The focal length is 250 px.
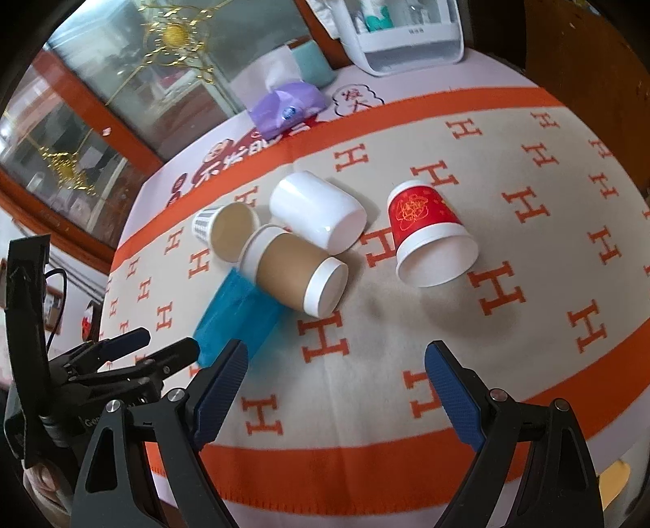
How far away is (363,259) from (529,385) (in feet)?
0.69

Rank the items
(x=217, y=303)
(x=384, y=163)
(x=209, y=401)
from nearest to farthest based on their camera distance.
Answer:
(x=209, y=401), (x=217, y=303), (x=384, y=163)

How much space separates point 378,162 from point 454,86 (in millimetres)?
278

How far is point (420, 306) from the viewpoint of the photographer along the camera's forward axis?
221 millimetres

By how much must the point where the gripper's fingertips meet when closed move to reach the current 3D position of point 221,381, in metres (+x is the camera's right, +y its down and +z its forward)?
(-0.046, 0.004, -0.044)

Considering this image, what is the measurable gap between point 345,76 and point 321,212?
1.600 ft

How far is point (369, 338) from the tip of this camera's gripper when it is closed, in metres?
0.10

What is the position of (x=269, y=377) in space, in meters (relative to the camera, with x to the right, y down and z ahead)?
(-0.069, 0.103, 0.242)

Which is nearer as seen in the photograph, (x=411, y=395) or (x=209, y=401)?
(x=209, y=401)

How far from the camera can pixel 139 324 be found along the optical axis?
1.175ft

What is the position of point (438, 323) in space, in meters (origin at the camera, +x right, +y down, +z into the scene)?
(0.093, 0.039, 0.209)

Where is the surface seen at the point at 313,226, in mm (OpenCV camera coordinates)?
(-21, -50, 233)

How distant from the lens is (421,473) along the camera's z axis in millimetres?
160

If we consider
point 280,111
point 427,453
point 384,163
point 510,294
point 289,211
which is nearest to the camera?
point 427,453

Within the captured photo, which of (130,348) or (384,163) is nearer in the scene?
(130,348)

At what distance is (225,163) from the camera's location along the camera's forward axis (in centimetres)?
44.7

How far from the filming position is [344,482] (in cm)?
17.7

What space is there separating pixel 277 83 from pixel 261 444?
1.857 ft

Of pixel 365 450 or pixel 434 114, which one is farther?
pixel 434 114

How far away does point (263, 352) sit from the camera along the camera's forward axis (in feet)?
0.84

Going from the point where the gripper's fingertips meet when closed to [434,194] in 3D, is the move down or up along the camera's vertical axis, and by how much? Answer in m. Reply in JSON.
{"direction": "up", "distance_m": 0.111}

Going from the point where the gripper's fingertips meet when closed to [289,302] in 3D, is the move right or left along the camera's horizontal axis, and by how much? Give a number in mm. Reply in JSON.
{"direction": "left", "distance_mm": 42}

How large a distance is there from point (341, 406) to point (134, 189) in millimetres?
1777

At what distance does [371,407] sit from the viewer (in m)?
0.20

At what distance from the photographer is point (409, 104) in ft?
1.11

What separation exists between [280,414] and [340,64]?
770 mm

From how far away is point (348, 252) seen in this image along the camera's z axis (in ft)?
0.87
